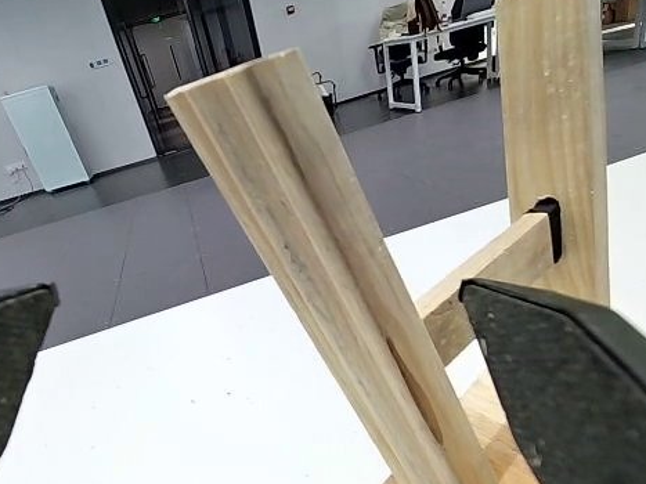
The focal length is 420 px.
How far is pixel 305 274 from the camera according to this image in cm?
10.9

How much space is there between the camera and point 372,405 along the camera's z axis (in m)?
0.13

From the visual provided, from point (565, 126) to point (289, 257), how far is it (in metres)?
0.15

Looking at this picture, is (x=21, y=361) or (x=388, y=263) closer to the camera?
(x=21, y=361)

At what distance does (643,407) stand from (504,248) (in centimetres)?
11.0

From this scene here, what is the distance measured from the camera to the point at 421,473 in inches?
5.58

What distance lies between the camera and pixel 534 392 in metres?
0.07

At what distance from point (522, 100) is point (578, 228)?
6.1 centimetres

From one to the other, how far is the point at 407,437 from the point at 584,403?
81 millimetres

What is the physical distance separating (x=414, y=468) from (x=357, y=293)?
7.6 cm

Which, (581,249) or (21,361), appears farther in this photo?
(581,249)

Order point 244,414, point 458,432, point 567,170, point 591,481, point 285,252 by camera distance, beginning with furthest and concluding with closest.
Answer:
point 244,414 → point 567,170 → point 458,432 → point 285,252 → point 591,481

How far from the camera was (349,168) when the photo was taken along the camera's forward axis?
0.308 feet

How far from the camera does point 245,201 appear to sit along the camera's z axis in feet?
0.30

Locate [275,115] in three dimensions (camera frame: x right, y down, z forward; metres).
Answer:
(-0.009, -0.024, 0.083)

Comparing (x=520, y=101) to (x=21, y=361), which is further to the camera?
(x=520, y=101)

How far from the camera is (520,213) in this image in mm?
188

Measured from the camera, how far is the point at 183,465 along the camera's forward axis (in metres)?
0.28

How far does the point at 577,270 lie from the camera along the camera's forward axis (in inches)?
7.00

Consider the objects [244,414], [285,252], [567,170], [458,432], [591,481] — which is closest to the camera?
[591,481]

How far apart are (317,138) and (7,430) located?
83mm

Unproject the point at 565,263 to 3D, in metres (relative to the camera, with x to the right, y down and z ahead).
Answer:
(0.098, 0.009, 0.179)

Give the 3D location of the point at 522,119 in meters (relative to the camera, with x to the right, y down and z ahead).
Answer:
(0.086, -0.053, 0.198)
